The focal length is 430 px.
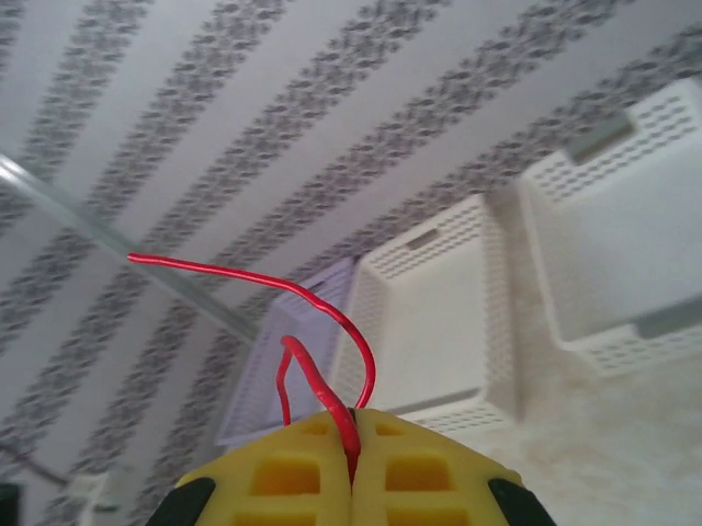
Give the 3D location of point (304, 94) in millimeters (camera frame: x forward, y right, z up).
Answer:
(643, -70, 259)

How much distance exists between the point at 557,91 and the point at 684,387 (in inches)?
15.42

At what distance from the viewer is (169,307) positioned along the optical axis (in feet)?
3.26

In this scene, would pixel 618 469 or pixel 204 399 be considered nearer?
pixel 618 469

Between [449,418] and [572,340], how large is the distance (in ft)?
0.49

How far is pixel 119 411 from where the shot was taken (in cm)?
83.7

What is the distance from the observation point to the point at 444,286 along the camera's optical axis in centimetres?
69.2

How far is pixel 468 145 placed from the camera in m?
0.65

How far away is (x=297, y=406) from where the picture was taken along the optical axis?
0.79 m

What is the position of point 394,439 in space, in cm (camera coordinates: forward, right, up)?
(7.5, 0.8, -3.0)

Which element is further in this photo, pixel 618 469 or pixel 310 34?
pixel 310 34

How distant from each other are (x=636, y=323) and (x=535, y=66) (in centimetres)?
36.7

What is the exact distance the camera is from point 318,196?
77.8 cm

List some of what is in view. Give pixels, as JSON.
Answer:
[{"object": "lone red cable", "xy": [336, 315]}]

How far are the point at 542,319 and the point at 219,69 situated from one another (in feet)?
1.88

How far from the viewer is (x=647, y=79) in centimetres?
53.6

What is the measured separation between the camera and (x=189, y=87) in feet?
2.20

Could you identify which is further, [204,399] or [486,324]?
[204,399]
